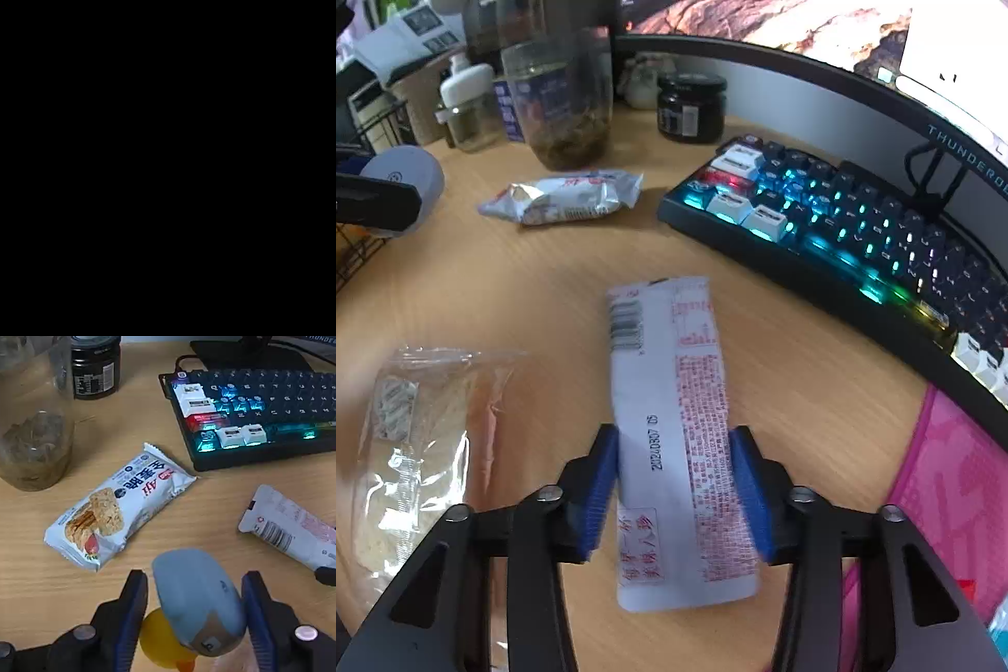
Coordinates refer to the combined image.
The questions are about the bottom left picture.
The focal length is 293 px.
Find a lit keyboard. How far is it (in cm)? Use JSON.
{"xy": [281, 415], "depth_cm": 28.1}
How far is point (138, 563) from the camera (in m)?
0.20
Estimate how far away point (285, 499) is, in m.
0.24
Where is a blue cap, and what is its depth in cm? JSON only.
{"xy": [200, 596], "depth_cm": 9.8}
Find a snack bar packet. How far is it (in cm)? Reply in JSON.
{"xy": [119, 505], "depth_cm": 19.1}
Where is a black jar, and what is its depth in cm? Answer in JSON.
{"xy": [95, 362], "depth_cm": 24.6}
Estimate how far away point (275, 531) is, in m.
0.22
